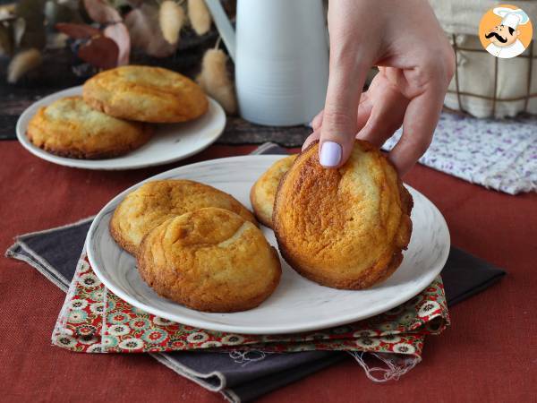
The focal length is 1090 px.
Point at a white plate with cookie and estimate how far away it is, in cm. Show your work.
Position in the image: (294, 287)
Edges: (89, 254), (436, 276)
Apparent size = sqrt((436 - 89)^2 + (276 - 254)^2) = 348 px
True size: about 23.2 cm
Distance = focal length * true size / apparent size = 1090 * 23.2 / 348 = 72.7 cm
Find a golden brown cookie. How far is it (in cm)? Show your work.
Position in the image: (344, 218)
Edges: (302, 151), (379, 280)
Apparent size = sqrt((379 - 302)^2 + (280 - 151)^2) = 150 px
True size: about 9.9 cm
Distance = focal length * true size / apparent size = 1090 * 9.9 / 150 = 71.9 cm
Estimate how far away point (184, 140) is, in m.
1.02
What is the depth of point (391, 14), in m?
0.72
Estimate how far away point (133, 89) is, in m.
0.98
